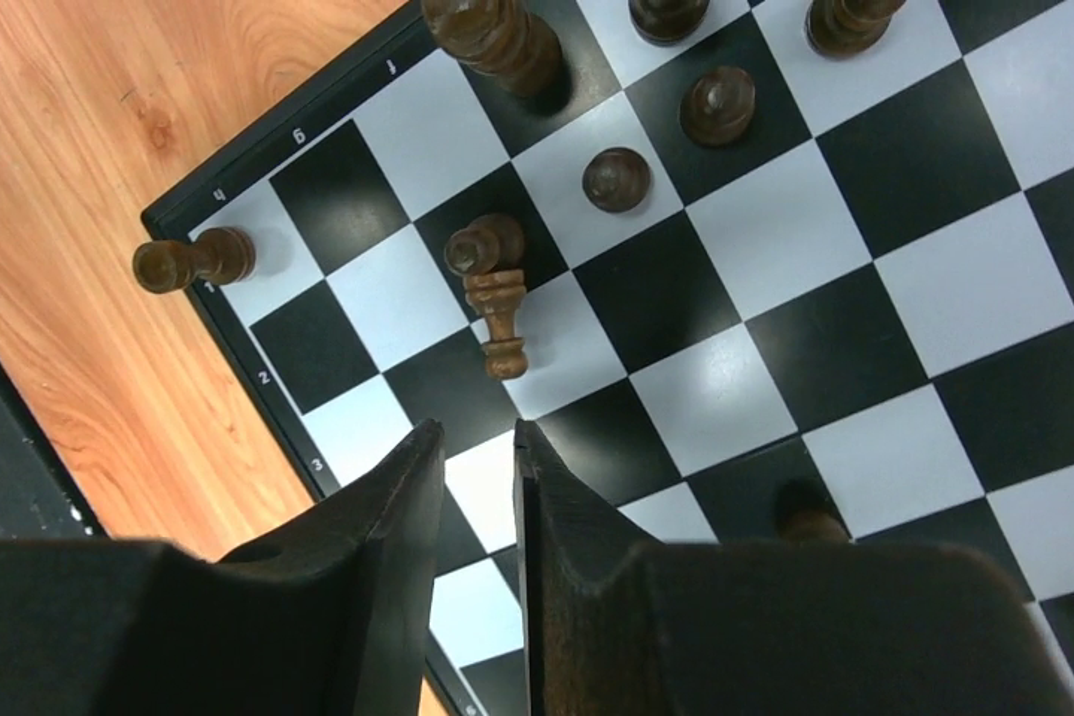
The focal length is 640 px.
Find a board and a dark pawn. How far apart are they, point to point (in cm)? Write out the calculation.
Board: pixel (845, 321), depth ≈ 15.3 cm
Dark pawn: pixel (616, 175), depth ≈ 14.8 cm
Difference in the image plane ≈ 6.5 cm
Depth difference = 15.3 - 14.8 = 0.5 cm
Distance = √(difference in the image plane² + depth difference²) = √(6.5² + 0.5²) = 6.5 cm
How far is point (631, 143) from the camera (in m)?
0.155
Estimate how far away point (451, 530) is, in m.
0.195
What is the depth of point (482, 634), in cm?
20.2
